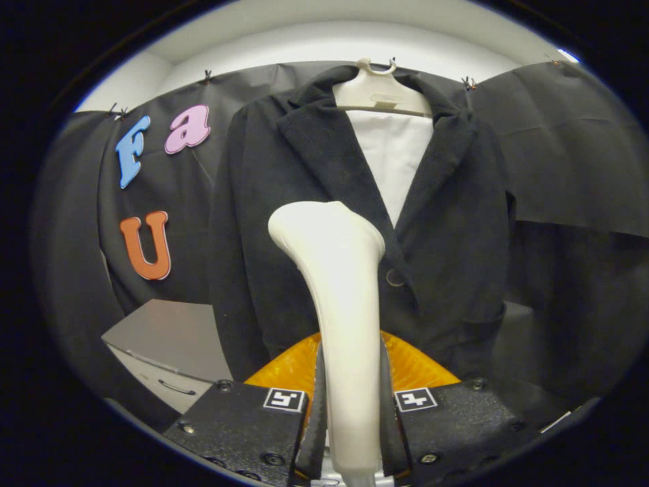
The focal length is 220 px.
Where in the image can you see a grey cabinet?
(171,344)

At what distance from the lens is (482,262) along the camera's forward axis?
0.218 meters

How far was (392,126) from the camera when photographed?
0.214 m

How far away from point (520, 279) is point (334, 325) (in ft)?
2.909

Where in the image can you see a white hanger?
(379, 90)

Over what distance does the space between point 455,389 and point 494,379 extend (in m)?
1.088

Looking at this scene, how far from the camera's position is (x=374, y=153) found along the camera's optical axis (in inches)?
8.71

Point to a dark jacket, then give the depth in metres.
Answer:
[451, 230], 0.222 metres

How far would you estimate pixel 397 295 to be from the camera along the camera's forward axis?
0.219 meters

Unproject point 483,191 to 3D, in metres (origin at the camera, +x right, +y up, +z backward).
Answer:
(0.198, 0.079, -0.214)

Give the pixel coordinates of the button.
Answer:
(395, 277)

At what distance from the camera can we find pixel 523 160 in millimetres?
439

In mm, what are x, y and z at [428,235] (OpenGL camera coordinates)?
(116, 11, -223)

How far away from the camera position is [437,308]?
8.82 inches

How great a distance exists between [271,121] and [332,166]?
11.1 cm

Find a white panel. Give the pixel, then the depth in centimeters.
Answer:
(393, 159), 22.1 centimeters

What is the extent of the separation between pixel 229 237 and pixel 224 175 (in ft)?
0.281

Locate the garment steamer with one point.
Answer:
(339, 285)

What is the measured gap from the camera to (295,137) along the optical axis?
0.673 feet

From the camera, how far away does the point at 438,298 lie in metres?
0.224
